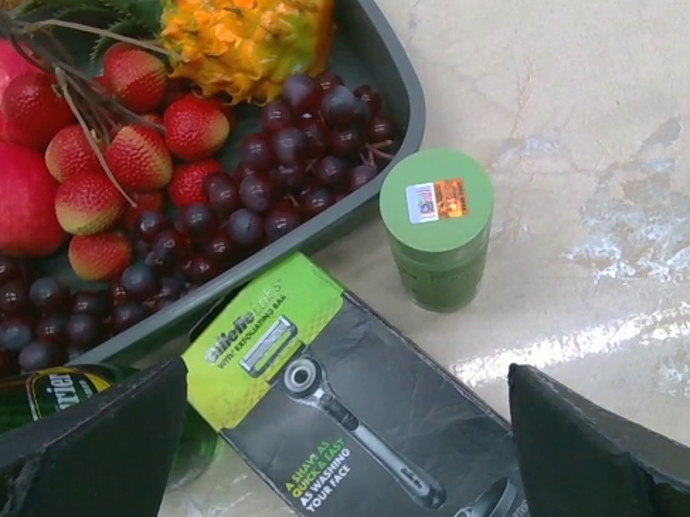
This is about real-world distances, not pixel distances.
| the spot at pixel x=420, y=108 → the spot at pixel x=379, y=276 length | 10.3 centimeters |
| the razor box near x=367, y=435 → the green jar near x=437, y=224 length | 10.7 centimeters |
| the spot at pixel x=383, y=75 → the fruit tray near x=381, y=95 length | 1.8 centimeters |
| the spot at pixel x=208, y=245 → the spot at pixel x=615, y=296 length | 23.8 centimeters |
| the spot at pixel x=461, y=492 → the spot at pixel x=666, y=88 length | 28.5 centimeters |
| depth difference (the fruit tray near x=381, y=95 farther than the spot at pixel x=461, y=492) | 11.6 centimeters |
| the green jar near x=437, y=224 range from camera | 23.4 centimeters |
| the spot at pixel x=383, y=75 depth estimate | 34.5 centimeters |
